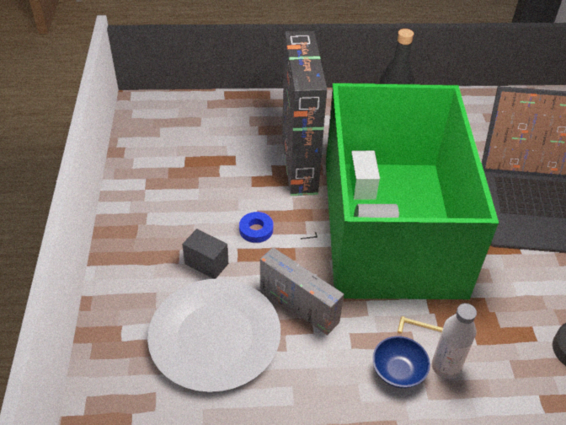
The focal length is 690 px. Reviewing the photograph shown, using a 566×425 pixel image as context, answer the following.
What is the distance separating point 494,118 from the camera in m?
1.473

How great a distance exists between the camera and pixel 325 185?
4.963 feet

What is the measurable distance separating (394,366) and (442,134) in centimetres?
54.8

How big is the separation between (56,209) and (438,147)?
2.692ft

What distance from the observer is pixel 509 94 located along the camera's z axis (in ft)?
4.736

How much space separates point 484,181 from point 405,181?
1.045 ft

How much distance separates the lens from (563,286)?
1.336 metres

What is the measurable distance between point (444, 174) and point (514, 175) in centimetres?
17.7

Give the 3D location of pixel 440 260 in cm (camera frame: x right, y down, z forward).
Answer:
(28.1, 8.7, 122.3)

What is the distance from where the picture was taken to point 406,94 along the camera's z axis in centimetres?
141.2

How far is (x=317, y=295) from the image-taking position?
3.932ft

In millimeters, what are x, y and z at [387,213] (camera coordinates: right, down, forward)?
(207, 3, 1358)

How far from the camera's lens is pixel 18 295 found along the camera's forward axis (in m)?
2.371

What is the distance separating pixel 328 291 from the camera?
1.205 metres

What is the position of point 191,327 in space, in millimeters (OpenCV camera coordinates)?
(-166, 209, 1249)

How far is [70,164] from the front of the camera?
1.253 metres

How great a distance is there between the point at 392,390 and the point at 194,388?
13.25 inches
